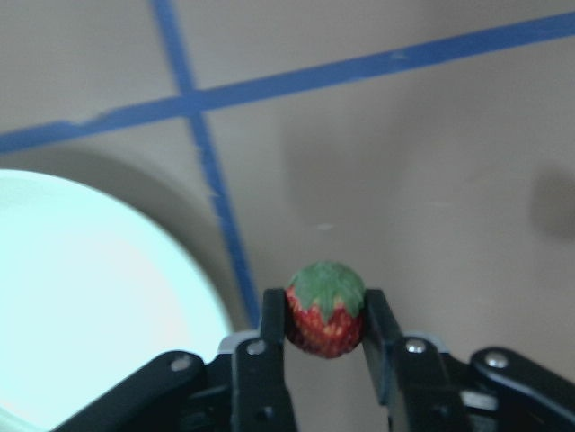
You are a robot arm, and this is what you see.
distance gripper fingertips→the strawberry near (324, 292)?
0.018 metres
